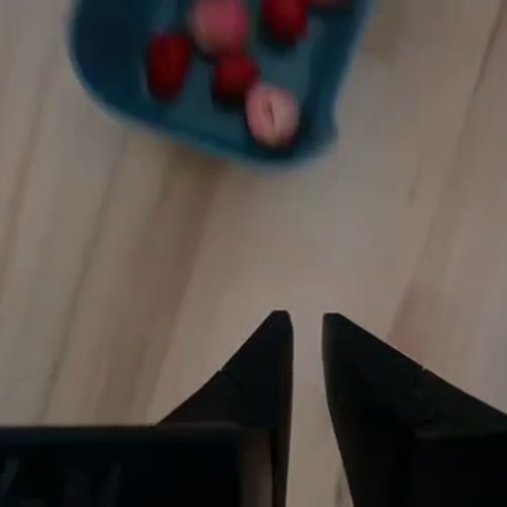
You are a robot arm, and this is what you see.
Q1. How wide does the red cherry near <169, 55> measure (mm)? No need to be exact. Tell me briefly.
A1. My estimate is 18 mm.

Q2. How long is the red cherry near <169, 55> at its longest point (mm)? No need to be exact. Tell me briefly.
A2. I make the red cherry near <169, 55> about 28 mm.

